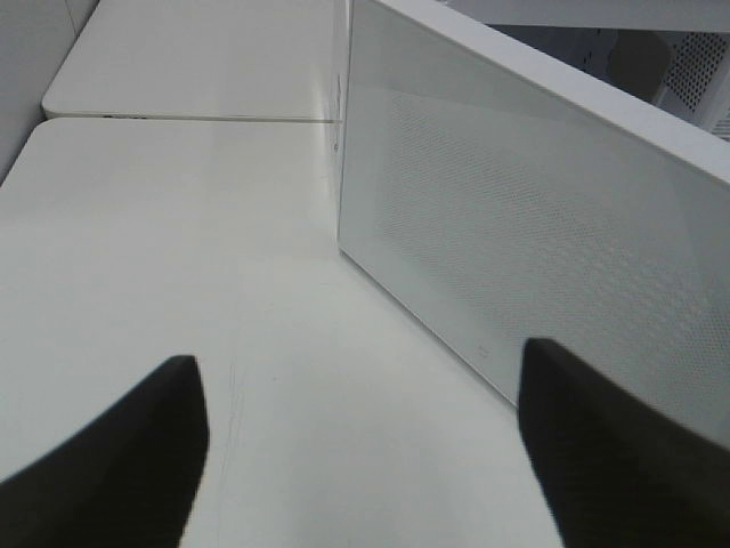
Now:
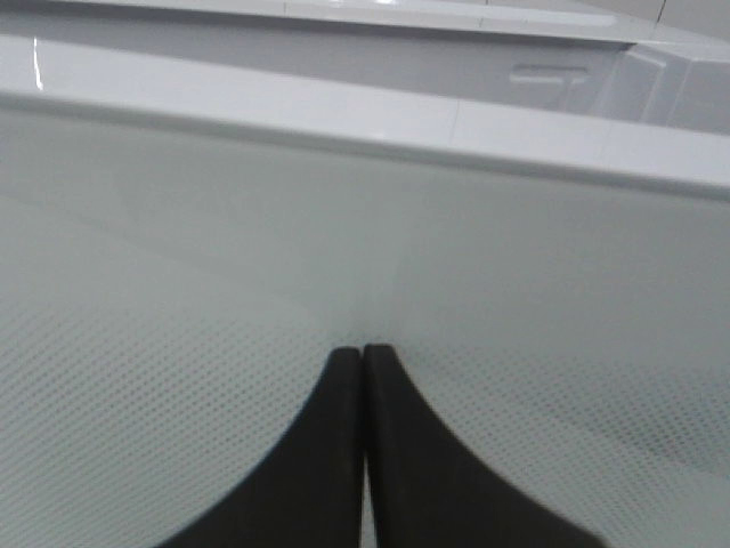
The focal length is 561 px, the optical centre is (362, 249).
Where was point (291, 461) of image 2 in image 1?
on the gripper
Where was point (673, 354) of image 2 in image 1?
out of view
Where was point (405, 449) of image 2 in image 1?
on the gripper
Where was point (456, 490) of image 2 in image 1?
on the gripper
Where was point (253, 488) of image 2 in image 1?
on the gripper
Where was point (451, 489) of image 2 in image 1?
on the gripper
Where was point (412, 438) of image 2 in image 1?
on the gripper
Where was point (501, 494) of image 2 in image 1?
on the gripper
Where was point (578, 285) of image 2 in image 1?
out of view
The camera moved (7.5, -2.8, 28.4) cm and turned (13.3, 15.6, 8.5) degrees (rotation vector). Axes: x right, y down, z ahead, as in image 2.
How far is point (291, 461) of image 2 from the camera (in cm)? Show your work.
In image 1: it moves with the camera, so can't triangulate
Depth by eye: about 7.7 cm
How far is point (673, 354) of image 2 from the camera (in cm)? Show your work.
In image 1: out of view, so can't triangulate
Depth by eye: about 12.3 cm
